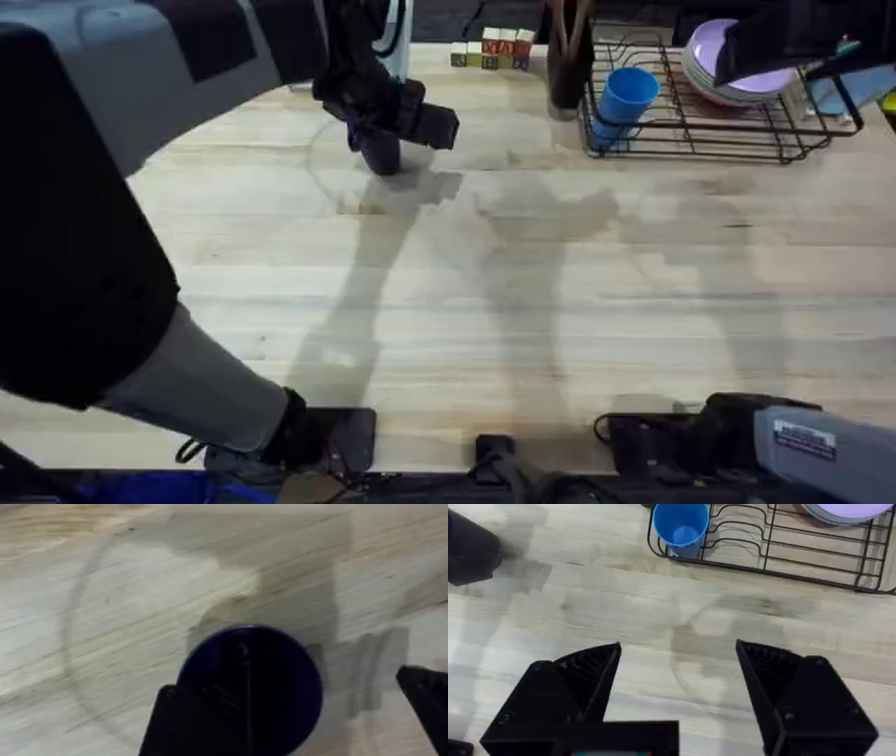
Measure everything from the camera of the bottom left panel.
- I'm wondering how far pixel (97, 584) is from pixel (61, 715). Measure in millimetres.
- approximately 110mm
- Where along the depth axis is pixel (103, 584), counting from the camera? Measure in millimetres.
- approximately 269mm
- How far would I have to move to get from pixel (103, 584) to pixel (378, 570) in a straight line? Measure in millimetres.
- approximately 215mm
